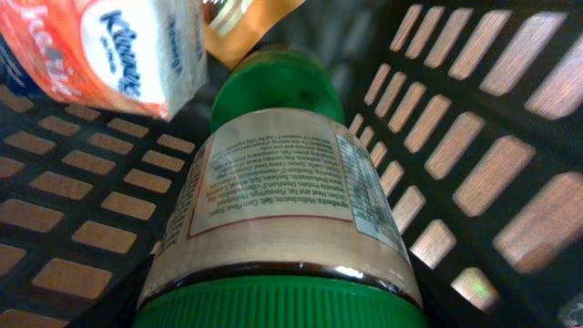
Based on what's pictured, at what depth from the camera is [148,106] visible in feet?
0.395

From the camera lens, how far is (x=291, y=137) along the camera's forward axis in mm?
84

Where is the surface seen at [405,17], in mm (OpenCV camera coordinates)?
(71, -93, 186)

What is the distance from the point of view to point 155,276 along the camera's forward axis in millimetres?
69

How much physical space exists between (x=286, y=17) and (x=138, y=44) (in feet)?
0.396

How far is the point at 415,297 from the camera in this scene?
0.220 feet

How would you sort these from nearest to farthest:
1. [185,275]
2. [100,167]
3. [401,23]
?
[185,275], [100,167], [401,23]

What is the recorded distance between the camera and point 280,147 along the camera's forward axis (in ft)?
0.265

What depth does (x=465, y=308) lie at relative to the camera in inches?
2.50

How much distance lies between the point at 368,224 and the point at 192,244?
4.2cm

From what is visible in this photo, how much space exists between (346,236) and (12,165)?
162 mm

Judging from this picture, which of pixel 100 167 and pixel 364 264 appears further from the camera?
pixel 100 167

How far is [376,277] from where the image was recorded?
0.063m

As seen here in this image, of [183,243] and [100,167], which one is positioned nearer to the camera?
[183,243]

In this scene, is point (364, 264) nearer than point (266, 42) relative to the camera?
Yes

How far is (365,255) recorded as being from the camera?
65 mm

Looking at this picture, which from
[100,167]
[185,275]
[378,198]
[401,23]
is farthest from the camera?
[401,23]

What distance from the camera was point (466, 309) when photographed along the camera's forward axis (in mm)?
63

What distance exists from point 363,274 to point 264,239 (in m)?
0.022

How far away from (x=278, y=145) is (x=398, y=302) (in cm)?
4.7

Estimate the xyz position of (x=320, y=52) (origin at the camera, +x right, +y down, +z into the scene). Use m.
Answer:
(0.019, -0.079, 0.208)

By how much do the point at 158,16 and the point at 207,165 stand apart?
59mm

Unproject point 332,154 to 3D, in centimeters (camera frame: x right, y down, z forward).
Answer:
(1.1, -0.3, 8.3)
